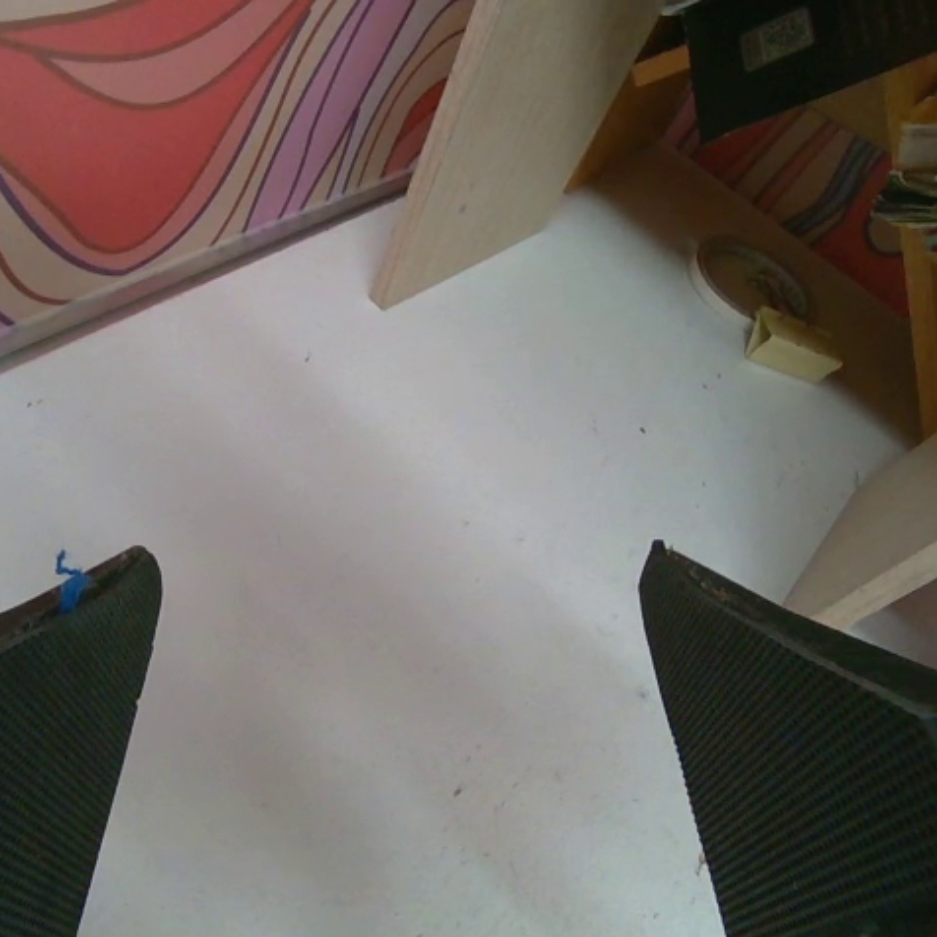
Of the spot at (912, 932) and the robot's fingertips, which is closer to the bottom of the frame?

the spot at (912, 932)

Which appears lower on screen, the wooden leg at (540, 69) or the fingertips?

the fingertips

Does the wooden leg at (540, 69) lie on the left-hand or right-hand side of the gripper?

right

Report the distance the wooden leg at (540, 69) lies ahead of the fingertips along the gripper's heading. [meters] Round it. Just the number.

0.27

